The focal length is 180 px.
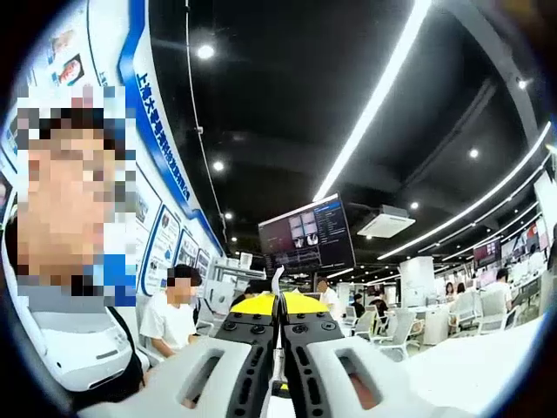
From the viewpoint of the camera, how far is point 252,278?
5.10 metres

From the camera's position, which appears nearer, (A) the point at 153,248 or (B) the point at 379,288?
(A) the point at 153,248

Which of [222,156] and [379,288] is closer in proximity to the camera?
[222,156]

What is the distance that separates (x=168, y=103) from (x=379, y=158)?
287.3cm

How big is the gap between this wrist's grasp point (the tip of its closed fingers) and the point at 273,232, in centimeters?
100.0

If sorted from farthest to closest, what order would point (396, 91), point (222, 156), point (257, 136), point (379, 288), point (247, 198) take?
1. point (379, 288)
2. point (247, 198)
3. point (222, 156)
4. point (257, 136)
5. point (396, 91)

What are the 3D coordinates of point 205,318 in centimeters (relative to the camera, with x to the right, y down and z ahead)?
(-113.7, 166.0, 234.5)

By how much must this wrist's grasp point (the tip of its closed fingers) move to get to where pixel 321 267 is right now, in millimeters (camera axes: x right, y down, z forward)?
(203, 225, 745)

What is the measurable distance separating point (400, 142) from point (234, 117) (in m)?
2.25

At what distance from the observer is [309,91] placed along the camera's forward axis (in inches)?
65.75

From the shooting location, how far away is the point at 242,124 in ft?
7.10

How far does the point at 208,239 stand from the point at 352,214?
334.6 centimetres

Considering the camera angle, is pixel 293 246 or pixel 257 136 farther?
pixel 257 136

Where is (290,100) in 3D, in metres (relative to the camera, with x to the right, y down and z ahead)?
(0.130, -1.264, 1.806)

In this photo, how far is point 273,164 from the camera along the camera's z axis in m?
2.73

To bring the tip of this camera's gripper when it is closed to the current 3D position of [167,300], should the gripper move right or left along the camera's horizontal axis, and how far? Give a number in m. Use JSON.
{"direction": "left", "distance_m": 0.684}

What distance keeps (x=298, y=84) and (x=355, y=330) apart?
368.3 cm

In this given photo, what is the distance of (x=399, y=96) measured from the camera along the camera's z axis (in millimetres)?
1439

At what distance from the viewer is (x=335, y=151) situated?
2.36m

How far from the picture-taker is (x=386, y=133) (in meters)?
1.93

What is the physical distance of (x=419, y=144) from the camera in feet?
6.21

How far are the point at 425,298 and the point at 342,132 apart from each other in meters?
4.73

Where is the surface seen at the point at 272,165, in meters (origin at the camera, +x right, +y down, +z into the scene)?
(-0.091, -0.717, 2.745)

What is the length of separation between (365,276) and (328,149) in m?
4.78

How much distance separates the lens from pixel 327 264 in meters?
0.85

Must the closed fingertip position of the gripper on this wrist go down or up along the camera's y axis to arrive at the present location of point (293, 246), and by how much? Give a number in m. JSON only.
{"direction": "down", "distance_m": 0.139}

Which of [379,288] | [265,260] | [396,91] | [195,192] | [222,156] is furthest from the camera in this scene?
[379,288]
